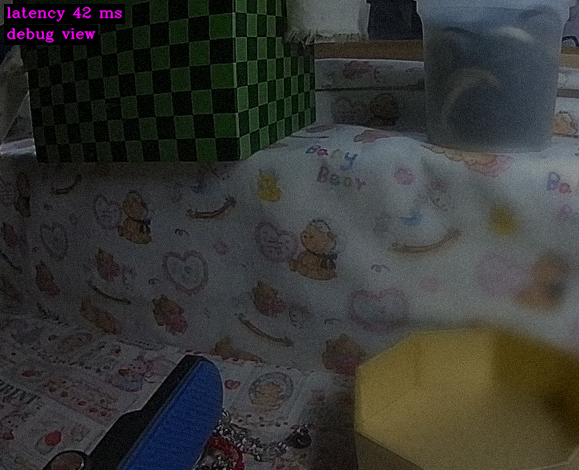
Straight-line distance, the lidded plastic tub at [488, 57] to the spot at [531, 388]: 0.190 m.
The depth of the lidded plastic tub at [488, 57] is 0.231 m.
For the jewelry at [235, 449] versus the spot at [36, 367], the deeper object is the spot at [36, 367].
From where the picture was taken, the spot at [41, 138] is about 0.313 m away.
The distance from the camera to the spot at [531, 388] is 0.251 m.
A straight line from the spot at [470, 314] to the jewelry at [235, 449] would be 0.152 m long.
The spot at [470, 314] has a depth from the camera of 0.264 m.
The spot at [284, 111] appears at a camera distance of 0.310 m.
